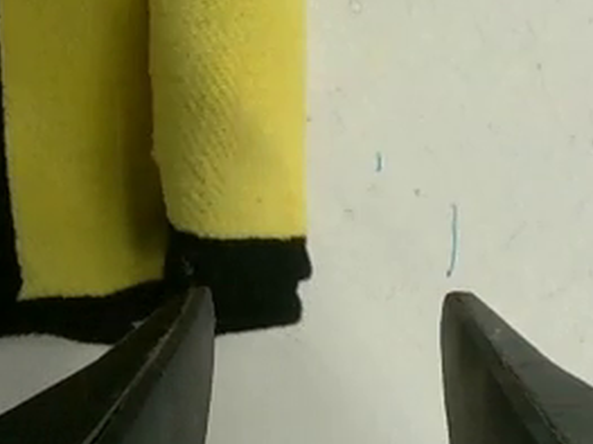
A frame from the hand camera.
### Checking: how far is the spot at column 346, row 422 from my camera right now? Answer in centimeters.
About 27.6 centimeters

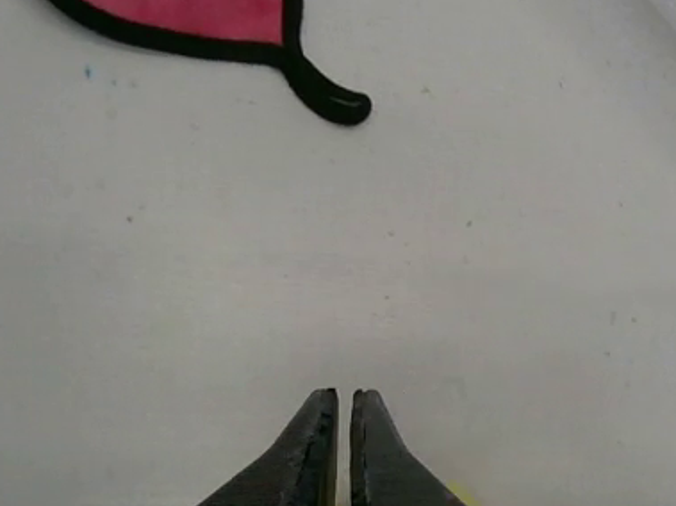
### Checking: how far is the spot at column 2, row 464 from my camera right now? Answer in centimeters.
About 26.4 centimeters

